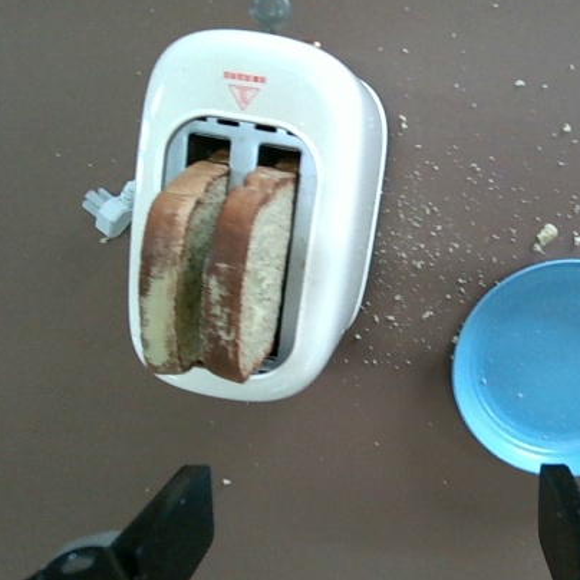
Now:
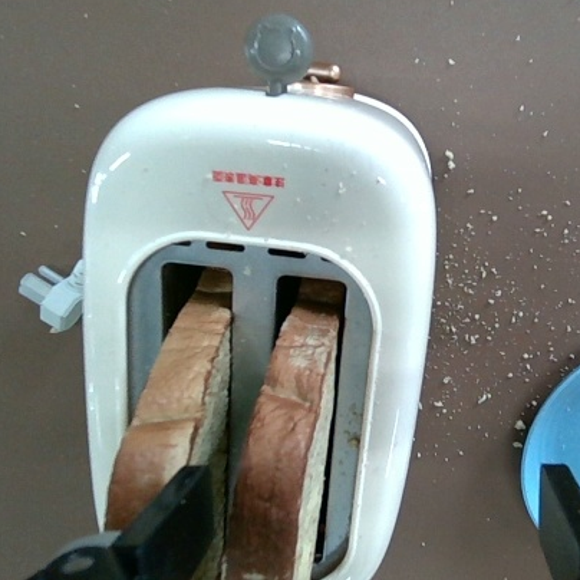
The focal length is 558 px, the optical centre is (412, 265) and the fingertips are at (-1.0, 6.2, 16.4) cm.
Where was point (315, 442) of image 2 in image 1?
[268, 211]
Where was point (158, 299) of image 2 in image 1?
[184, 157]
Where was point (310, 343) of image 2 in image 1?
[273, 172]
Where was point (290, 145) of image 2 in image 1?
[271, 57]
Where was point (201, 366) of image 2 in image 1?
[206, 178]
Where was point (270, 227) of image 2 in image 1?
[256, 109]
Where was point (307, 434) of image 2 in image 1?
[262, 198]
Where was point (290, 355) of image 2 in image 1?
[259, 174]
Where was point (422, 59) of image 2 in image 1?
[385, 48]
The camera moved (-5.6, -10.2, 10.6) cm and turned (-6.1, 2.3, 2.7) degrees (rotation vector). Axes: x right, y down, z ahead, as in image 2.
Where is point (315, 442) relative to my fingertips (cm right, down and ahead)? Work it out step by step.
Same point in image 1: (268, 211)
Lens distortion: small
Corrected for the turn = (268, 211) rotated by (6.1, -2.3, -2.7) degrees = (237, 157)
Disparity in y = 157 - 442 = -285 px
Pixels from centre = 157 - 265 = -108 px
Depth = (focal length × move down - pixels from centre × move ahead) / disparity = (558 × (-10.2) - (-108) × 10.6) / (-285) = (-5691.6 - (-1144.8)) / (-285) = -4546.8 / (-285) = 16.0 cm
Right of the camera = (x - centre x) × depth / focal length = (315 - 412) × 16.0 / 558 = -2.8 cm
Down from the camera = (y - centre y) × depth / focal length = (442 - 265) × 16.0 / 558 = 5.1 cm
Offset = (right, down, depth) - fingertips = (-2.8, 5.1, 16.0) - (-1.0, 6.2, 16.4) = (-1.8, -1.1, -0.4) cm
Between the fingers? maybe
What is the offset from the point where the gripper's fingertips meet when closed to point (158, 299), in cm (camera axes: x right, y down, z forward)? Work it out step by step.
Same point in image 1: (184, 157)
Lens distortion: small
Corrected for the turn = (184, 157) rotated by (6.1, -2.3, -2.7) degrees = (144, 103)
Disparity in y = 103 - 299 = -196 px
Pixels from centre = 103 - 265 = -162 px
Depth = (focal length × move down - pixels from centre × move ahead) / disparity = (558 × (-10.2) - (-162) × 10.6) / (-196) = (-5691.6 - (-1717.2)) / (-196) = -3974.4 / (-196) = 20.3 cm
Right of the camera = (x - centre x) × depth / focal length = (158 - 412) × 20.3 / 558 = -9.2 cm
Down from the camera = (y - centre y) × depth / focal length = (299 - 265) × 20.3 / 558 = 1.2 cm
Offset = (right, down, depth) - fingertips = (-9.2, 1.2, 20.3) - (-1.0, 6.2, 16.4) = (-8.2, -5.0, 3.9) cm
Between the fingers? no
